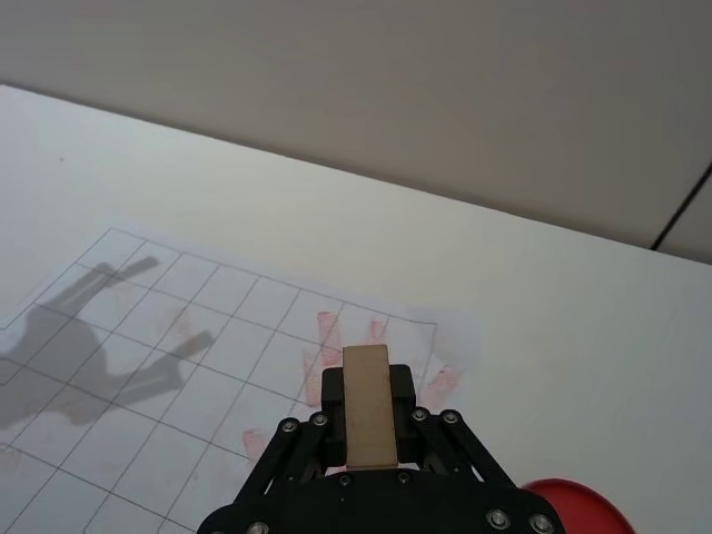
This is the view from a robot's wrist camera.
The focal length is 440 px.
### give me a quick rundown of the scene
A black gripper is holding a tan rectangular block over a white surface, with a sheet of gridded paper that has some reddish marks on it. A gripper-shaped shadow falls across the left side of the grid, and part of a round red object shows at the bottom right. A plain pale wall or panel runs along the back.

### Distance from camera: which is greater, the point at (x=438, y=427) or the point at (x=329, y=366)?
the point at (x=329, y=366)

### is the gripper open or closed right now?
It's closed around a tan rectangular block.

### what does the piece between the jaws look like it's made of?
Wood, by the look of it

